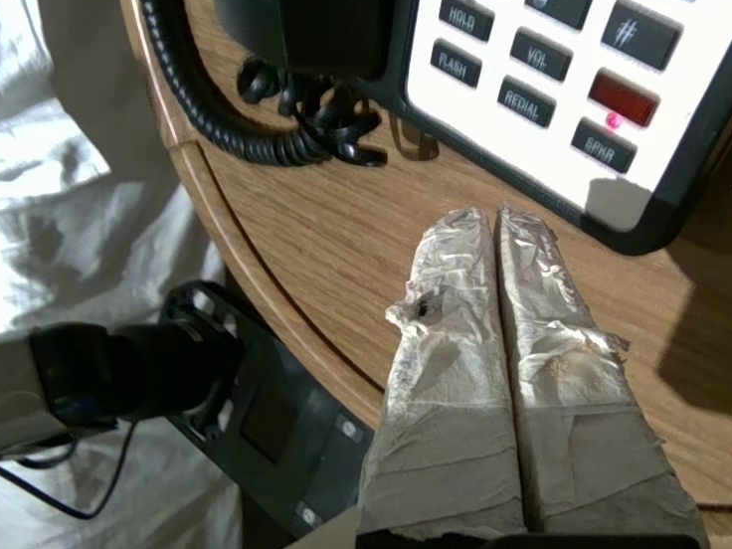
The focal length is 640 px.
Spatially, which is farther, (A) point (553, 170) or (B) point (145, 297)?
(B) point (145, 297)

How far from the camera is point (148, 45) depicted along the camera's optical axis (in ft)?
0.974

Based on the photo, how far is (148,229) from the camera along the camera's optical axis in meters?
0.757

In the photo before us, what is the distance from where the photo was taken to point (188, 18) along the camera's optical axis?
28.3 cm

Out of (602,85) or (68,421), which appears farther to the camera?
(68,421)

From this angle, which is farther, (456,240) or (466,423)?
(456,240)

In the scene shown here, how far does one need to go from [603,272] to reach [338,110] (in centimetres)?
9.4

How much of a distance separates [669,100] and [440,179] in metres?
0.094

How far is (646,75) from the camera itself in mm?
126

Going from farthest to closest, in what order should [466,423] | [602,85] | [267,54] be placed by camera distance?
[267,54] → [602,85] → [466,423]

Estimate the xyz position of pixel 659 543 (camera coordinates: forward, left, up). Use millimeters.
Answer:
(65, -31, -29)

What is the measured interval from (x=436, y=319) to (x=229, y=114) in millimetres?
206

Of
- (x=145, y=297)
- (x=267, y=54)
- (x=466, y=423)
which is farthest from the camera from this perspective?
(x=145, y=297)

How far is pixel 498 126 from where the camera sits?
0.158 metres

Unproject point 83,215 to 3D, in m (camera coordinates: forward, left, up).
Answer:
(0.690, 0.290, 0.062)

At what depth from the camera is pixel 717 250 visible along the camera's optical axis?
0.159 meters

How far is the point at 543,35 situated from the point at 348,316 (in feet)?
0.526

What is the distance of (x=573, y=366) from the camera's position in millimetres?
86

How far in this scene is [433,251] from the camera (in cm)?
10.8

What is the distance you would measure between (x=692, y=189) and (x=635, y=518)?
90mm

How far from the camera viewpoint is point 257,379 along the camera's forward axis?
602 millimetres

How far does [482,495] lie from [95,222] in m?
0.701

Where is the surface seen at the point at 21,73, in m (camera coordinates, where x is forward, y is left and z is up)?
(0.543, 0.277, 0.164)
